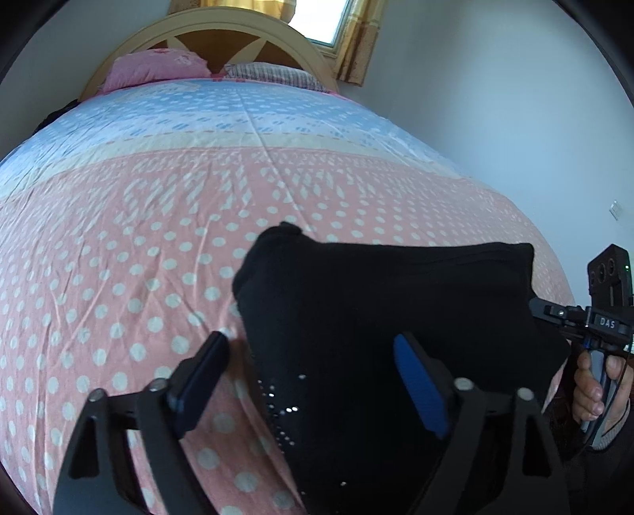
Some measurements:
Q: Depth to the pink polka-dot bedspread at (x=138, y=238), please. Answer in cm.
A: 15.1 centimetres
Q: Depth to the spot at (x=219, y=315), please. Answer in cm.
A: 13.0 centimetres
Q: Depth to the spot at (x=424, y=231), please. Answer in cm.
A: 23.6 centimetres
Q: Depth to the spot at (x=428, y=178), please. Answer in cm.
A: 40.5 centimetres
